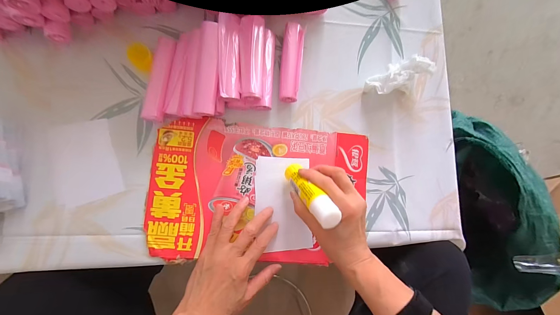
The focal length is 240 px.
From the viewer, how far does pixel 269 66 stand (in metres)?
0.366

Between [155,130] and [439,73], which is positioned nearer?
[155,130]

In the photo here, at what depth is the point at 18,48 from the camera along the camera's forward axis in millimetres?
332

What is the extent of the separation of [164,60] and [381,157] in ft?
1.186

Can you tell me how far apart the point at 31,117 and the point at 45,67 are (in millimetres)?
74

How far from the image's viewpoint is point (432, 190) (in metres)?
0.396

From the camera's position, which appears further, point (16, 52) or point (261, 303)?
point (261, 303)

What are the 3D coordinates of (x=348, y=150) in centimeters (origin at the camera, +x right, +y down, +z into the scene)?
(10.8, -1.0, 38.2)

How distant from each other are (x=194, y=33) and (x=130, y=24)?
0.104 meters

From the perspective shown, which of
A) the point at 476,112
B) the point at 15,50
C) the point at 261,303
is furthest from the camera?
the point at 476,112

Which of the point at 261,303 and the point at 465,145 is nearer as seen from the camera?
the point at 465,145

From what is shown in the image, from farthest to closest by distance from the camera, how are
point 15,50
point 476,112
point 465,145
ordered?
point 476,112, point 465,145, point 15,50

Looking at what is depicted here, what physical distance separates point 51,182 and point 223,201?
0.761 ft

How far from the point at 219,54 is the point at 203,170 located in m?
0.162

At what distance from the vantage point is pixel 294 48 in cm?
37.0

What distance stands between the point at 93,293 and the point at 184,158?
26.1 cm

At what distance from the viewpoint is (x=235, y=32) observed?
337 mm

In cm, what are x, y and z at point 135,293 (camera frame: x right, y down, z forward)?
(-26.3, 24.8, 43.8)

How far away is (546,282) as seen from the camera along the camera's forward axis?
0.433 m

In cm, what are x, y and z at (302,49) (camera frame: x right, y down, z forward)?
(3.6, -17.1, 38.1)

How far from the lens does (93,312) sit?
0.371 m

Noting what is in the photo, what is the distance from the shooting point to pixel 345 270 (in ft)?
0.935

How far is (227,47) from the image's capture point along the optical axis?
12.83 inches
